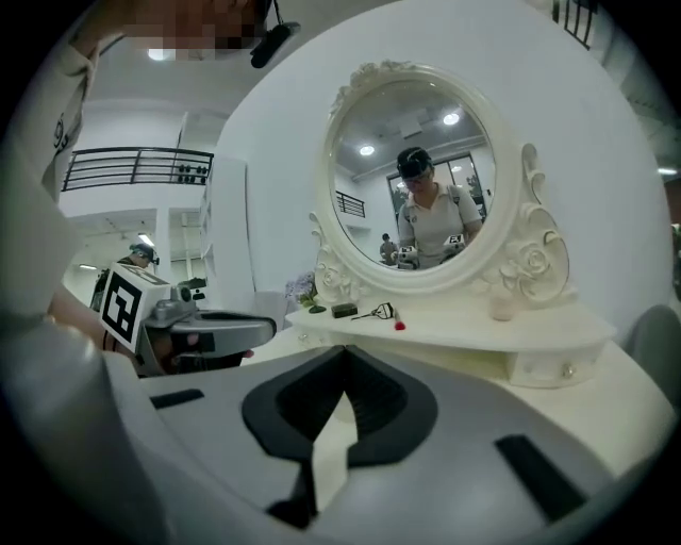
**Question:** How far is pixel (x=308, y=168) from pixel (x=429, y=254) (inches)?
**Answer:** 18.7 in

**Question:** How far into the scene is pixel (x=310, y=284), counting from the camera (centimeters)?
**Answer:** I'd say 50.2 cm.

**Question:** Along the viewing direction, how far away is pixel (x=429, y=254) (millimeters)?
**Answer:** The depth is 323 mm.

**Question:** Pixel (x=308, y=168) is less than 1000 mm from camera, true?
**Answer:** yep

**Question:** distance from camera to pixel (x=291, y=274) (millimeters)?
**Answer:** Approximately 627 mm.

